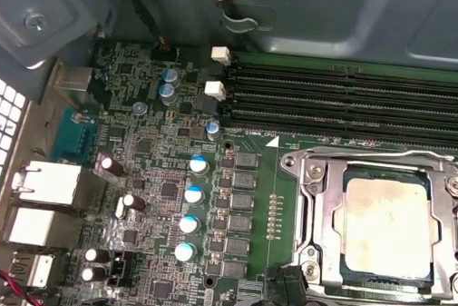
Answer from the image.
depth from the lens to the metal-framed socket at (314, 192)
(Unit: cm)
17 centimetres

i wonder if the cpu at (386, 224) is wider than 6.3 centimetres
no

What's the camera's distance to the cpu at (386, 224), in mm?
166 millimetres

